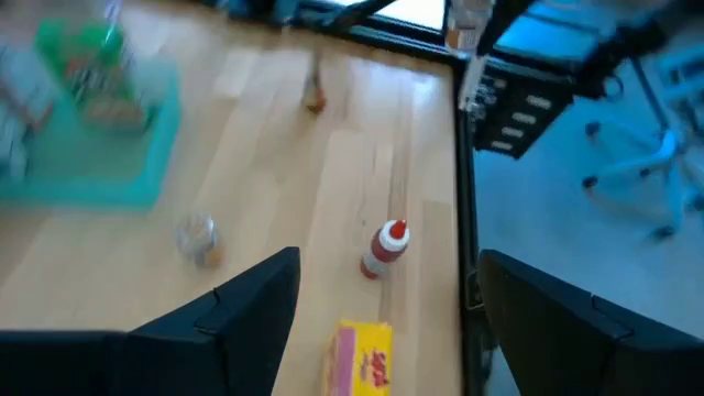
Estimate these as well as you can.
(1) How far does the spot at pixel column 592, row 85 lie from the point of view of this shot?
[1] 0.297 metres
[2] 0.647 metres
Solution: 2
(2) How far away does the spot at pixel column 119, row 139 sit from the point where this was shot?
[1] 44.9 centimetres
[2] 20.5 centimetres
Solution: 1
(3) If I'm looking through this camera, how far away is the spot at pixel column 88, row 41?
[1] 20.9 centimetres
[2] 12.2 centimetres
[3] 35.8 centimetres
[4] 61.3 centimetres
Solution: 3
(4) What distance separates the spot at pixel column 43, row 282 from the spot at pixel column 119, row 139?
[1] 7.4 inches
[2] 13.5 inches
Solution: 1
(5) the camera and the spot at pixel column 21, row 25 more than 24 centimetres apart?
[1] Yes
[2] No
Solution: 1
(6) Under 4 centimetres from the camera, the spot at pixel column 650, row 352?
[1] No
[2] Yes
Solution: 1
